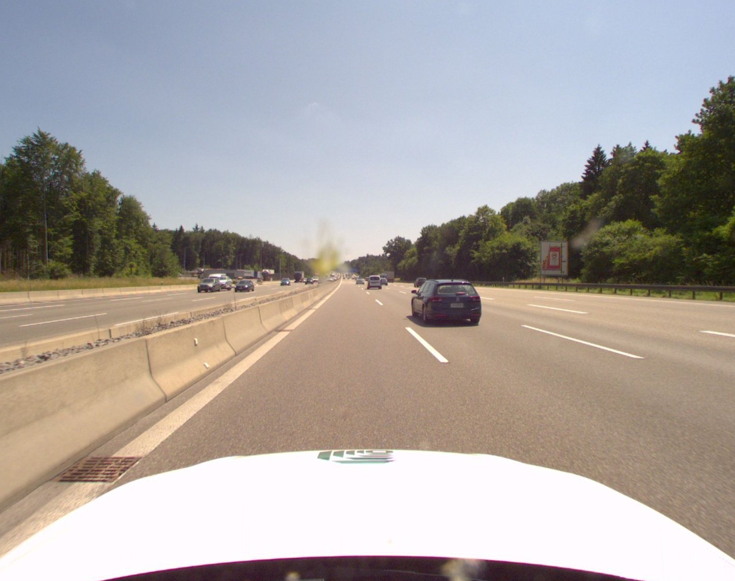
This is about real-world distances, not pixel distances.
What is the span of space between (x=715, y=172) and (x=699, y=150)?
3.36 metres

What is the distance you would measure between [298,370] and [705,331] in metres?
10.7

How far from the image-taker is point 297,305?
68.6 ft

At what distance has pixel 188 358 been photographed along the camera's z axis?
7130mm

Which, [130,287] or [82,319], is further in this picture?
[130,287]

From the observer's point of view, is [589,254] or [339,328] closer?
[339,328]

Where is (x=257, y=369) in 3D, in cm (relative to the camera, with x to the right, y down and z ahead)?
(-190, 133, 792)

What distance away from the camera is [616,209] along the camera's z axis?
187ft

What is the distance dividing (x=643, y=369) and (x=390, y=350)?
446 centimetres

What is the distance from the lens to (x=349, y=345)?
10696 mm

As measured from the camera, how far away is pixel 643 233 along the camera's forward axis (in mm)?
46394

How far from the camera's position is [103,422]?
175 inches

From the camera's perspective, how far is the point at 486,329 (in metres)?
13.5

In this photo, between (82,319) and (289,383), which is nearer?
(289,383)

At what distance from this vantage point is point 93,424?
4229 mm

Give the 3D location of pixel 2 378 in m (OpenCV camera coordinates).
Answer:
(-3.16, 0.75, 3.91)

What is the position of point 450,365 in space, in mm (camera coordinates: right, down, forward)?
(1391, 1257, 8052)

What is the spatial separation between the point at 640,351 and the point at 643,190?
5566 cm

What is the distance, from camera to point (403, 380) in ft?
23.0

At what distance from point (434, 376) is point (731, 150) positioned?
40.3m

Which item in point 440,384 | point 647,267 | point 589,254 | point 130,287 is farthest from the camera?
point 130,287

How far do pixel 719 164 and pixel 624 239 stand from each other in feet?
31.2

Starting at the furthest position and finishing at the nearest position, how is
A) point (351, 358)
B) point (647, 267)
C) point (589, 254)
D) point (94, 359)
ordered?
1. point (589, 254)
2. point (647, 267)
3. point (351, 358)
4. point (94, 359)
